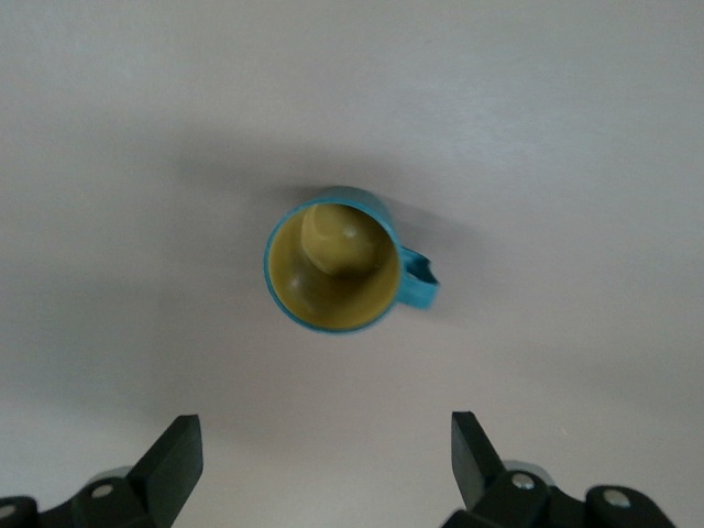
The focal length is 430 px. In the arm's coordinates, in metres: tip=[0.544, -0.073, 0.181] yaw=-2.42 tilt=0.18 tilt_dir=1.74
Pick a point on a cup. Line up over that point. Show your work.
Cup: at (338, 266)
Where the gripper would land: (358, 286)
Offset right in the picture: about -0.016 m
Offset up in the picture: about 0.013 m
Picture right, in the arm's axes = (cos(yaw), sin(yaw)) = (cos(-2.42), sin(-2.42)) = (-0.751, -0.661)
Picture up, in the arm's axes = (-sin(yaw), cos(yaw)) = (0.661, -0.751)
Move = offset right * picture right + offset up * picture up = -0.016 * (-0.751, -0.661) + 0.013 * (0.661, -0.751) = (0.021, 0.001) m
Goal = tip + move = (0.544, -0.073) + (0.021, 0.001) = (0.565, -0.072) m
Length of the move = sqrt(0.021^2 + 0.001^2) = 0.021 m
Lined up before the move (within 0.02 m)? 0.021 >= 0.02, so no
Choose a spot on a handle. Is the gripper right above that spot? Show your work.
Handle: at (419, 285)
Where the gripper would land: (358, 286)
Offset right in the picture: about 0.043 m
Offset up in the picture: about 0.013 m
Picture right, in the arm's axes = (cos(yaw), sin(yaw)) = (cos(-2.42), sin(-2.42)) = (-0.751, -0.661)
Picture up, in the arm's axes = (-sin(yaw), cos(yaw)) = (0.661, -0.751)
Move = offset right * picture right + offset up * picture up = 0.043 * (-0.751, -0.661) + 0.013 * (0.661, -0.751) = (-0.024, -0.038) m
Goal = tip + move = (0.544, -0.073) + (-0.024, -0.038) = (0.520, -0.111) m
Length of the move = sqrt((-0.024)^2 + (-0.038)^2) = 0.045 m
Lined up (within 0.02 m)? 0.045 >= 0.02, so no
